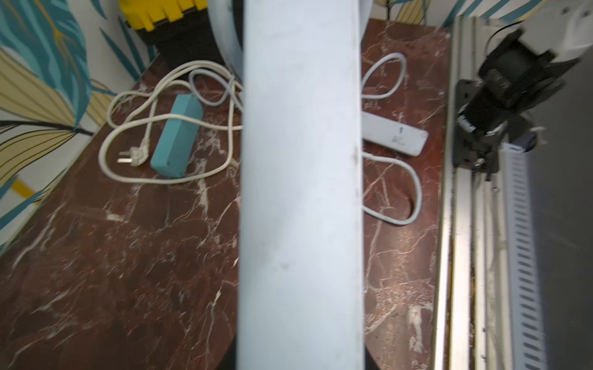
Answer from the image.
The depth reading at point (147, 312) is 31.5 centimeters.
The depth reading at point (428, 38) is 50.8 centimeters.
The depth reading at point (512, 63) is 27.8 centimeters.
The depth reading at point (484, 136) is 37.7 centimeters.
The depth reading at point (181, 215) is 37.3 centimeters.
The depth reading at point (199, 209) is 37.5 centimeters.
